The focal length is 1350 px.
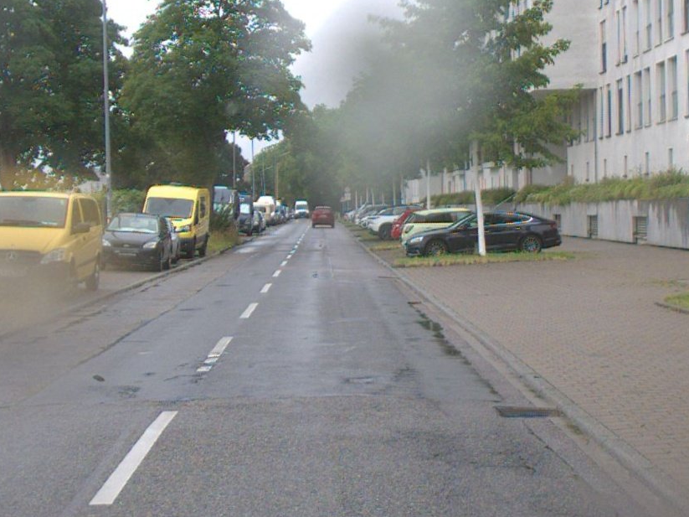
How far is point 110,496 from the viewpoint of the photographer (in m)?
7.03

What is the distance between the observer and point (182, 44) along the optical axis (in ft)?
200

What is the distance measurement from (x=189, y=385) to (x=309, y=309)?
785 cm

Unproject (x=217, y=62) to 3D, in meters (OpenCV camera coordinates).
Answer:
(-5.72, -8.37, 60.45)

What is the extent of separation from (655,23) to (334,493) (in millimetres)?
49059

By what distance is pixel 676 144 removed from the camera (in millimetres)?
50501

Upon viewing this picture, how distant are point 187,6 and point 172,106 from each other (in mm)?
4642

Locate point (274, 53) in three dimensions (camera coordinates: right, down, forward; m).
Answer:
(-3.37, -9.37, 64.47)

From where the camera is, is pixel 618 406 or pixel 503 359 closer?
pixel 618 406

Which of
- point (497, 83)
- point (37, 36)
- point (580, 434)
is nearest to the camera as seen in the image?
point (580, 434)

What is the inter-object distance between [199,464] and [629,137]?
52285 millimetres

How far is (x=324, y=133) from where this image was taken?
67.0m

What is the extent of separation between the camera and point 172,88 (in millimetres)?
61163

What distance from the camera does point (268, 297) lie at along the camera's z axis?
73.3 ft

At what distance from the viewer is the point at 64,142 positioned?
75.3 m

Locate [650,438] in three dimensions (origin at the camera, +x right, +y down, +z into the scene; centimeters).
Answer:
(196, 110, 866)

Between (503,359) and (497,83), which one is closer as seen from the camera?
(503,359)

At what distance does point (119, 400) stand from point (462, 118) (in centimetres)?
2739

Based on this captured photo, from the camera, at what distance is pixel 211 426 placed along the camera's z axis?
30.2 ft

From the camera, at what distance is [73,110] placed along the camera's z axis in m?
72.7

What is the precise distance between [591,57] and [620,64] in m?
5.41

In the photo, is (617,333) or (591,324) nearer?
(617,333)

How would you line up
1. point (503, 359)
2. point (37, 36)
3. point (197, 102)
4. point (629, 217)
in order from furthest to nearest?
point (37, 36), point (197, 102), point (629, 217), point (503, 359)
